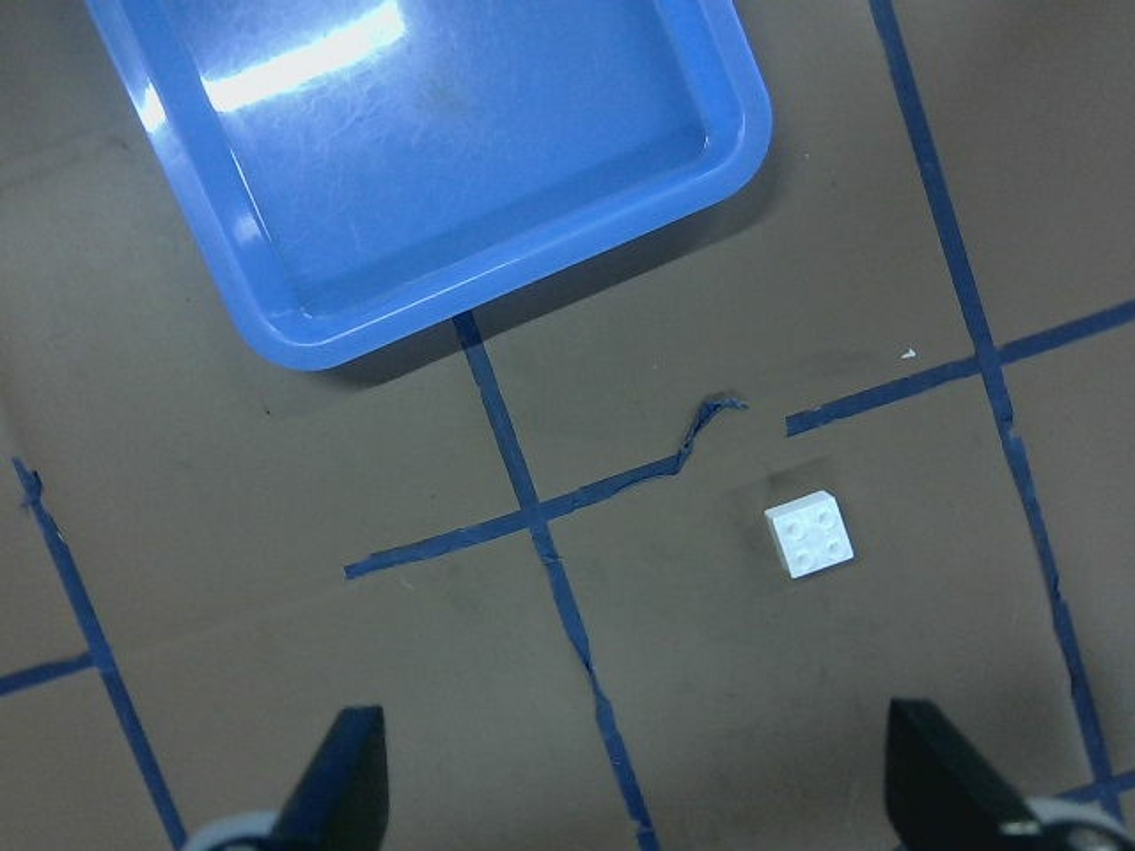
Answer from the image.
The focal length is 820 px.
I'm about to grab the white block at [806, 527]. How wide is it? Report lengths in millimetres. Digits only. 34
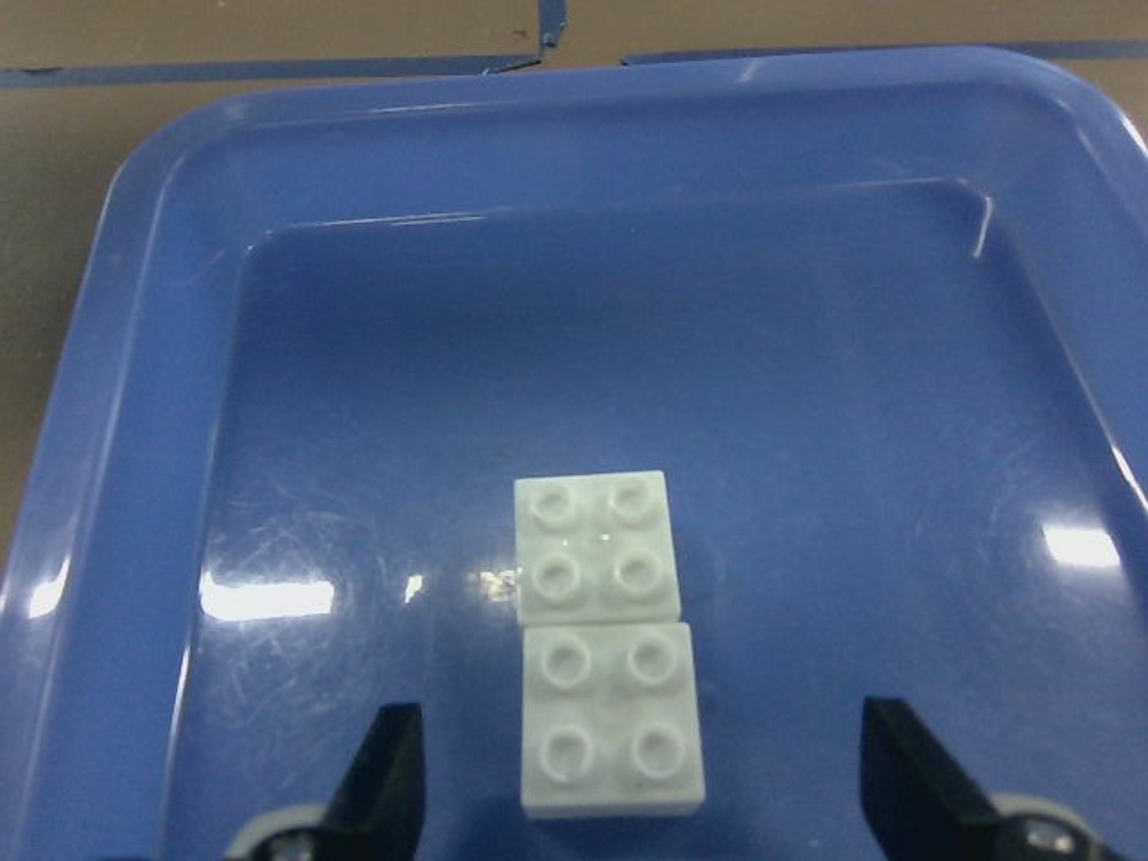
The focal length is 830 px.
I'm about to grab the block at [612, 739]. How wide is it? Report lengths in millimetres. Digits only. 32
